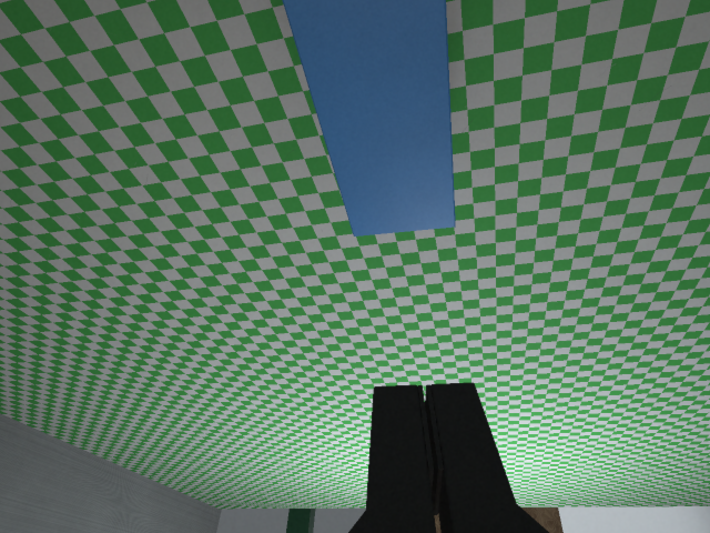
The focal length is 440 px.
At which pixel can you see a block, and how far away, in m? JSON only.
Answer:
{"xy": [377, 82], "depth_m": 0.144}

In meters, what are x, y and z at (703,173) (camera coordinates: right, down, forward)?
(0.178, -0.047, 0.218)

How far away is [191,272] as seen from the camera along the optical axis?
310 millimetres

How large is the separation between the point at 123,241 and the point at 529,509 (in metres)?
1.696

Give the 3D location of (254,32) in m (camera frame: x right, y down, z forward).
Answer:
(-0.041, -0.095, 0.179)

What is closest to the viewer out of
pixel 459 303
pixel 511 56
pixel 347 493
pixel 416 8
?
pixel 416 8

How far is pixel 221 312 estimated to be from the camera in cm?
34.9

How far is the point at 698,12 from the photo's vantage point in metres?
0.161

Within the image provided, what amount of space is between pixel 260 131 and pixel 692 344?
368 mm

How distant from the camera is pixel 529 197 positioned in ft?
0.779

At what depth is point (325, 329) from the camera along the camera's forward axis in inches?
14.17

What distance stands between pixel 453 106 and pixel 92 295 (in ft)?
0.973

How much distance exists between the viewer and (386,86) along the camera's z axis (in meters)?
0.145

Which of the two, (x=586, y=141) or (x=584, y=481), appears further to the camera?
(x=584, y=481)

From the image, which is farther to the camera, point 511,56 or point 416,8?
point 511,56

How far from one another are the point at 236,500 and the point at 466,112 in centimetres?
93.2

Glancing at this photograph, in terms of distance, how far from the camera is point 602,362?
1.242 feet

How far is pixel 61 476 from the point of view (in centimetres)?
63.2
